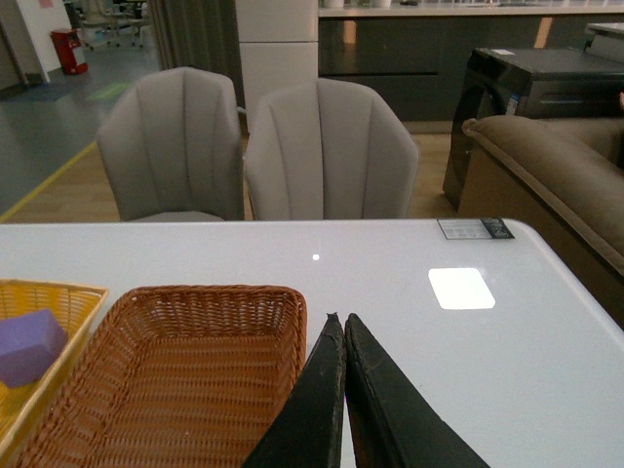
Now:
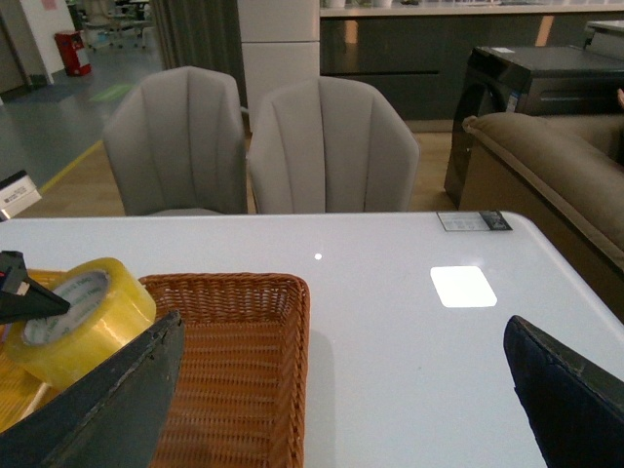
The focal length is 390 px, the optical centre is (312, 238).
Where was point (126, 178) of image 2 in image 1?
[120, 181]
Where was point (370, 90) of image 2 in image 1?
[369, 92]
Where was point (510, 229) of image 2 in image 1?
[512, 237]
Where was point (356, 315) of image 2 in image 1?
hidden
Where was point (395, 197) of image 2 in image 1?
[394, 201]
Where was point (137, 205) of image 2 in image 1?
[132, 208]
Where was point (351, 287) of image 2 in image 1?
[349, 298]
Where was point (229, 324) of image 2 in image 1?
[223, 338]
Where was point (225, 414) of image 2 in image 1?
[218, 436]
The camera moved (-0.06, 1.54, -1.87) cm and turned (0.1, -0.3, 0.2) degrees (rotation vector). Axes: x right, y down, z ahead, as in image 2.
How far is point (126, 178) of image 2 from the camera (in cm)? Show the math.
Match in image 1: (120, 181)
Lens distortion: small
Corrected for the turn = (120, 181) rotated by (-0.1, 0.3, -0.2) degrees = (122, 183)
Disparity in y = 183 - 178 = 5 px, too small to triangulate
Estimated depth ~ 126.5 cm
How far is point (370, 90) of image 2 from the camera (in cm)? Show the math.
Match in image 1: (369, 92)
Lens distortion: small
Corrected for the turn = (369, 92) rotated by (-0.1, 0.3, -0.2) degrees = (371, 92)
Disparity in y = 92 - 90 = 2 px, too small to triangulate
Estimated depth ~ 102.9 cm
